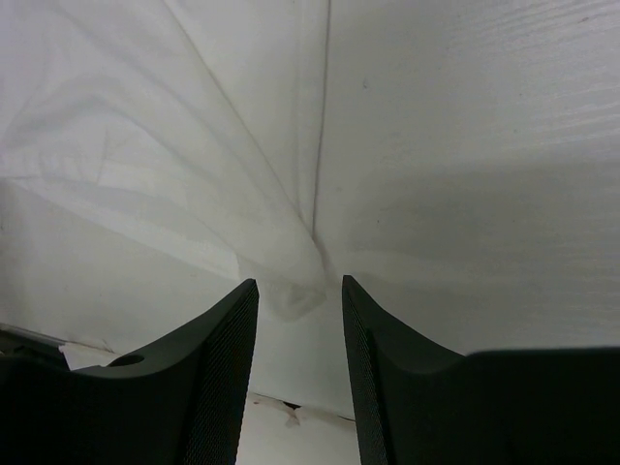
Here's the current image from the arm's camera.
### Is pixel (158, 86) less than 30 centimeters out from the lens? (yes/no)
Yes

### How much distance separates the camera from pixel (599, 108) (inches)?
4.2 inches

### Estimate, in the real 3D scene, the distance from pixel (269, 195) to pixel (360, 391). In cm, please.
10.8 centimeters

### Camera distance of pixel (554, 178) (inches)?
4.6 inches

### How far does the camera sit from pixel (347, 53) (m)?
0.140 meters

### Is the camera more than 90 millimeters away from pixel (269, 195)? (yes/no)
Yes

